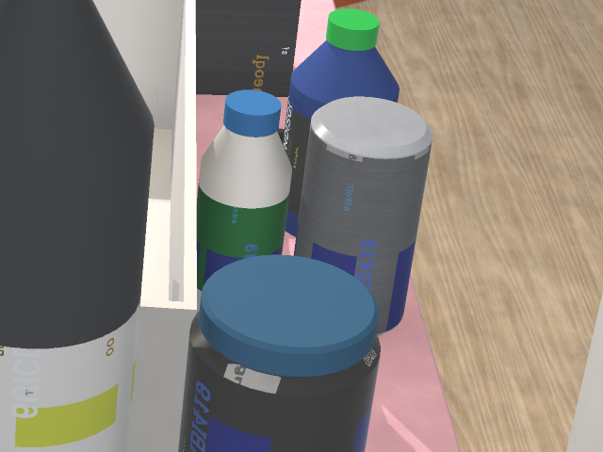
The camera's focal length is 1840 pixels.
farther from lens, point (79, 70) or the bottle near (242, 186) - the bottle near (242, 186)
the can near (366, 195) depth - 0.970 m
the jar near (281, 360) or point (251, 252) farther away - point (251, 252)
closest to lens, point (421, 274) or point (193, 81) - point (193, 81)
